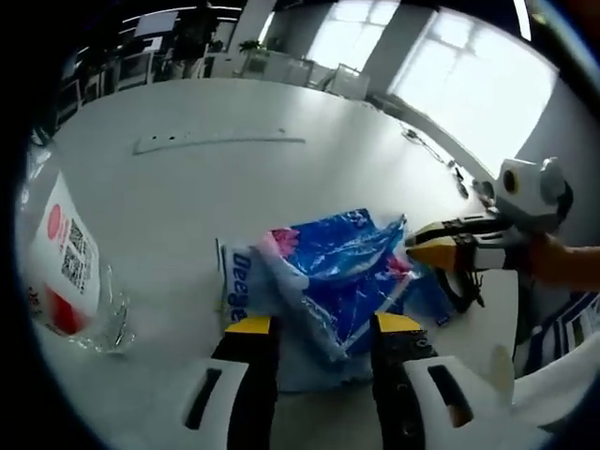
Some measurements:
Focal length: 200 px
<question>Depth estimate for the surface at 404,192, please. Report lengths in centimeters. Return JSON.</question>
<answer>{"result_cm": 34.8}</answer>
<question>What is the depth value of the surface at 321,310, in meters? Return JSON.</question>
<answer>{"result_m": 0.114}</answer>
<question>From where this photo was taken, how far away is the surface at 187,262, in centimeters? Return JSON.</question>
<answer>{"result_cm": 13.0}</answer>
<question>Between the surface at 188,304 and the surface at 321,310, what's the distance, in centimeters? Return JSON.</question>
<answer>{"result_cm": 9.3}</answer>
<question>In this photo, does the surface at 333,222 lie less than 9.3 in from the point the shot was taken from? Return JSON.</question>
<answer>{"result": true}</answer>
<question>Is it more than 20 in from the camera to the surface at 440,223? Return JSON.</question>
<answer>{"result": false}</answer>
